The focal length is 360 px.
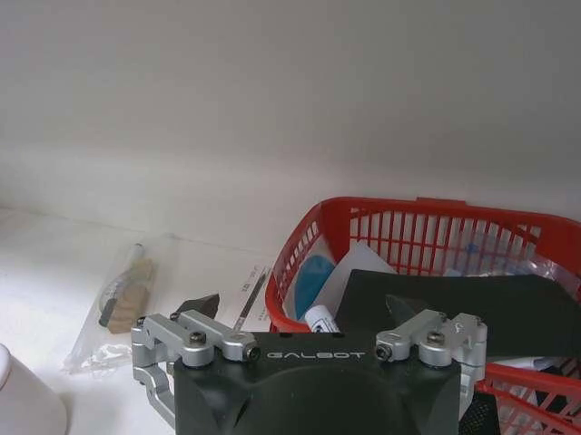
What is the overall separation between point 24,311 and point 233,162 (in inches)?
13.08

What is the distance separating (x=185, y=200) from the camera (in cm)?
48.7

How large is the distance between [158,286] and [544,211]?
17.01 inches

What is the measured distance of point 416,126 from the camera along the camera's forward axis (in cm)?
31.3

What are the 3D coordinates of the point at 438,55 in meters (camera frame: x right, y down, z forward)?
(0.120, -0.130, 0.276)

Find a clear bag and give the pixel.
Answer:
[123,299]

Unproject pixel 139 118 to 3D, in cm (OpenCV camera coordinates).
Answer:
(-18.0, -12.6, 43.4)

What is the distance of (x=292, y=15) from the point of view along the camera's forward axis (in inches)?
11.84

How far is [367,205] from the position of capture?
0.37m

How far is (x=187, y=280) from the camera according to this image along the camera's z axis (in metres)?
0.47

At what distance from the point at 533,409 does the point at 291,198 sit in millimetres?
284

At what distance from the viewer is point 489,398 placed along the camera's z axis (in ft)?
0.68

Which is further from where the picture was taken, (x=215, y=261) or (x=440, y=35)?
(x=215, y=261)

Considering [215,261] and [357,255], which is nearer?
[357,255]

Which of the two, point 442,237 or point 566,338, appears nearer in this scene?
point 566,338

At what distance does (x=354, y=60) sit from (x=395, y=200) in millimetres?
142

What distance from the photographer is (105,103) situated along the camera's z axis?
44.2cm

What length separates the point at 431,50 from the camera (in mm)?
276
